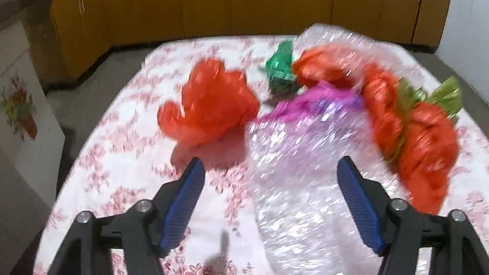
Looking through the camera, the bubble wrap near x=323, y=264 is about 0.12 m away.
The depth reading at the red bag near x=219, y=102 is 0.17 m.
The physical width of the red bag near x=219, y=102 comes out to 0.06 m.
